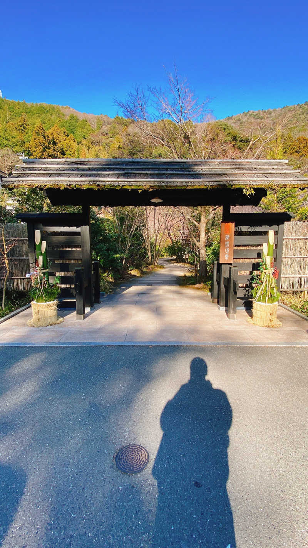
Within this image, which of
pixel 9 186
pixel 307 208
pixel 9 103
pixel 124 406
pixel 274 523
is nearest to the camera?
pixel 274 523

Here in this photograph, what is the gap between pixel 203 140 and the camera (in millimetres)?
9727

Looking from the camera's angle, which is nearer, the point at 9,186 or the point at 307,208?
the point at 9,186

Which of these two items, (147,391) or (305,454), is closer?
(305,454)

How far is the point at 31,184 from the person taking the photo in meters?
4.67

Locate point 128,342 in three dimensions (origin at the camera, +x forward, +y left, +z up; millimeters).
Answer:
(4016, 419, -1101)

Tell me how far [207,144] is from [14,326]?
9.71m

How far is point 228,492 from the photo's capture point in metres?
1.66

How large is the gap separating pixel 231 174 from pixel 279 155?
6163 mm

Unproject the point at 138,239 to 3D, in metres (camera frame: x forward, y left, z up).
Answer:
(13.70, 0.88, 1.89)

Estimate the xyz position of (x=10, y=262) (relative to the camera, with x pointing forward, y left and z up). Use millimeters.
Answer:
(6863, 3939, 323)

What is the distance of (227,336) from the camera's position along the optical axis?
4.24 meters

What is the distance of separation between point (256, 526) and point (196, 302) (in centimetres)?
529

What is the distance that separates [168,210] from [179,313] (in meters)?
9.93

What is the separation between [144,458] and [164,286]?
725 centimetres

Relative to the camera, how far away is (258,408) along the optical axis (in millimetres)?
2492

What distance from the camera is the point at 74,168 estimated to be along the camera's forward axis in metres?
5.43

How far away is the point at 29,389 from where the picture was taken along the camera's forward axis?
277 centimetres

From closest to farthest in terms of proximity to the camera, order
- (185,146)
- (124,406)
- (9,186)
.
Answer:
(124,406), (9,186), (185,146)

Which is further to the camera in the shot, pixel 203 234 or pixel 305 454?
pixel 203 234

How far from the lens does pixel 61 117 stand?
47.6 m

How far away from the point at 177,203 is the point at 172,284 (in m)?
3.94

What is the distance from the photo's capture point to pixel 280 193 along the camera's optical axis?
8492 millimetres
